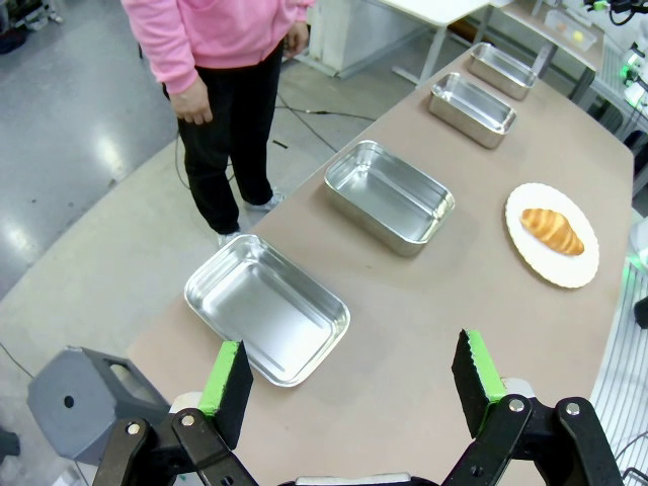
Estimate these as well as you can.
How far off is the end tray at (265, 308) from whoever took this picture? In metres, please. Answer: Its depth is about 0.480 m.
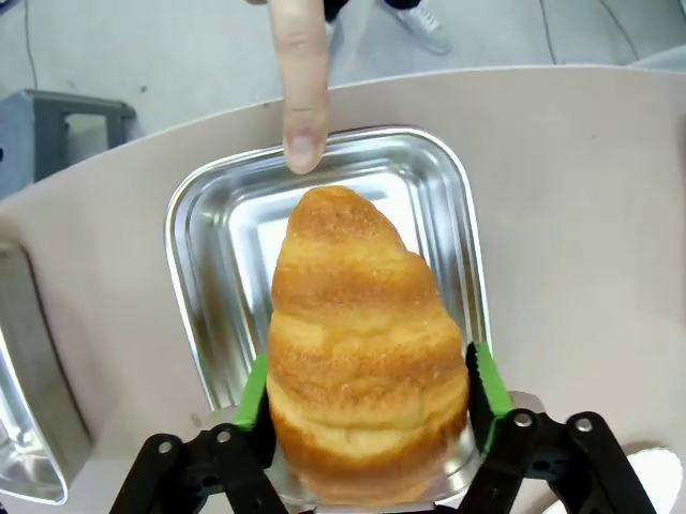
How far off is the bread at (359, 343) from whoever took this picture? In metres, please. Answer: Its depth is about 0.100 m.
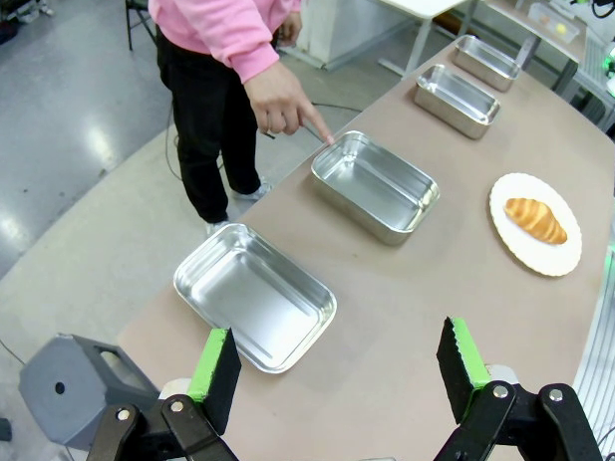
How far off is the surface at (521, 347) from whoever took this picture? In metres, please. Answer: Its depth is about 0.471 m.
